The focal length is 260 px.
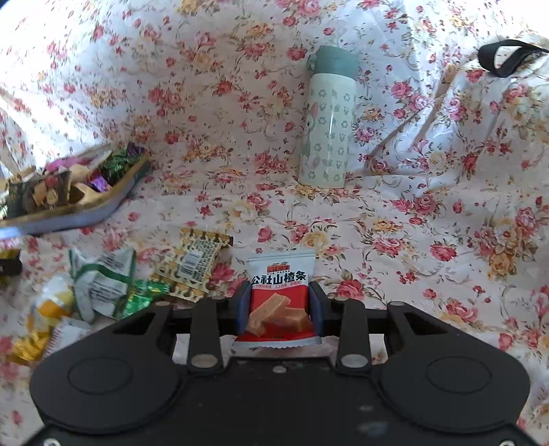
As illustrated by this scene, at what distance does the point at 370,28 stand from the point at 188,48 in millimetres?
234

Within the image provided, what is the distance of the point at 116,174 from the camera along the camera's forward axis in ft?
0.887

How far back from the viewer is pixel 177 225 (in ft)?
0.795

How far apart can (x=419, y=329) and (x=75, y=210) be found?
1.032 ft

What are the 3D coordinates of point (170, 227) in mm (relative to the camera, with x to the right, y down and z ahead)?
(-110, 2, 239)

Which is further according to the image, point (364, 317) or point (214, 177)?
point (214, 177)

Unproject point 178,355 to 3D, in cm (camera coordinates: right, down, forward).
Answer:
(-6.2, 7.8, 13.0)

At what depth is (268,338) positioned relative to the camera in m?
0.104

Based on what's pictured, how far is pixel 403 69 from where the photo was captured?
24.8cm

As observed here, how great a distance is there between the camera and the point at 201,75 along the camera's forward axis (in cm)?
30.3

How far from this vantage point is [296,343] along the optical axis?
0.102 metres

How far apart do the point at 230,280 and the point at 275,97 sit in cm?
27.8

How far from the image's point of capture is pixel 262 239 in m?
0.228

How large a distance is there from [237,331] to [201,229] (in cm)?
16.3

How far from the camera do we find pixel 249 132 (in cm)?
37.8

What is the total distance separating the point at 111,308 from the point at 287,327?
0.135 meters

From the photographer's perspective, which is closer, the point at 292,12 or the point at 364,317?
the point at 364,317

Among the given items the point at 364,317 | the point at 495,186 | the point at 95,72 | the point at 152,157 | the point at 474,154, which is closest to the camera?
the point at 364,317

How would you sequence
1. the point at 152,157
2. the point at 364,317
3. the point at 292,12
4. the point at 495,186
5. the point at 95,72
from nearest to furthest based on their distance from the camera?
the point at 364,317 < the point at 495,186 < the point at 292,12 < the point at 95,72 < the point at 152,157

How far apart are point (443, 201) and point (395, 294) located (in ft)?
0.411

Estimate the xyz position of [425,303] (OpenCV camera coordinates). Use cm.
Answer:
(10.9, 5.9, 16.5)

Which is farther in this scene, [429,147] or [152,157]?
[152,157]

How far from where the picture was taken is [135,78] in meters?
0.282
